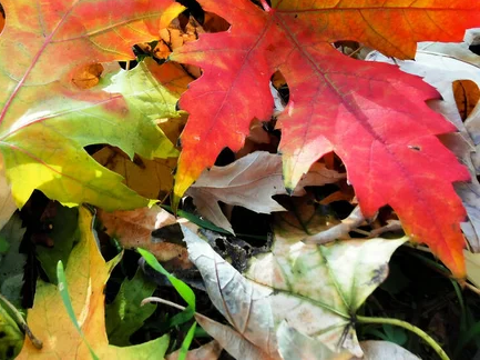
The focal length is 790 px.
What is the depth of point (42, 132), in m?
0.24
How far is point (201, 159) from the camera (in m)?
0.23
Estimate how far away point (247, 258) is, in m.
0.25
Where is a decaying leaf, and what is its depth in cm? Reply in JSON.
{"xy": [249, 186], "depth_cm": 26.3}
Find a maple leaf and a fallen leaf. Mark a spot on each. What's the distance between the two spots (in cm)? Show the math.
Maple leaf: pixel (338, 81), depth: about 24.4 cm
Fallen leaf: pixel (296, 283), depth: about 23.7 cm
Offset across the image: about 6.2 cm
Depth offset = 24.4 - 23.7 = 0.7 cm
Distance = sqrt(offset across the image^2 + depth offset^2) = sqrt(6.2^2 + 0.7^2) = 6.2 cm
